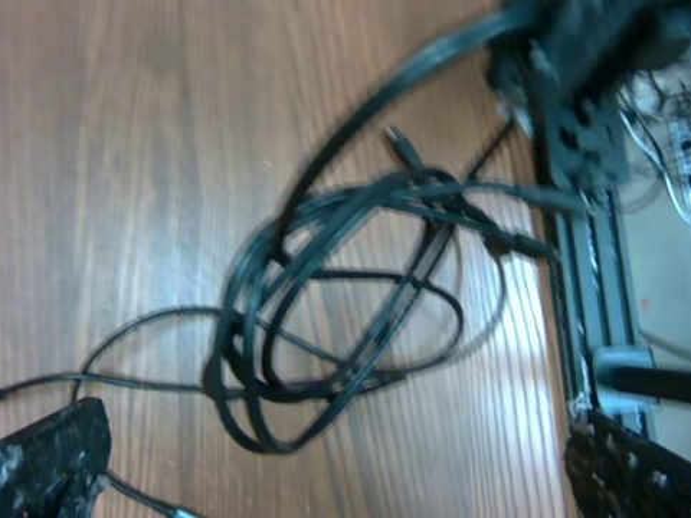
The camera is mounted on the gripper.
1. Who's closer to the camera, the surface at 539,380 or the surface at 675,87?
the surface at 539,380
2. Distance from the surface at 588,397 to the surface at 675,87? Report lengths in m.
approximately 1.535 meters
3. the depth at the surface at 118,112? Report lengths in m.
approximately 0.363 meters
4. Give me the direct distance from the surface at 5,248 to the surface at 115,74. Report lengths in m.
approximately 0.156 meters
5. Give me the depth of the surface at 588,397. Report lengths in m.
approximately 0.359 meters
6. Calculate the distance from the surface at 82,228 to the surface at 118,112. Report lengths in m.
approximately 0.094 meters
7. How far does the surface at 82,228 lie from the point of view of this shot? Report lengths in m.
approximately 0.346 meters
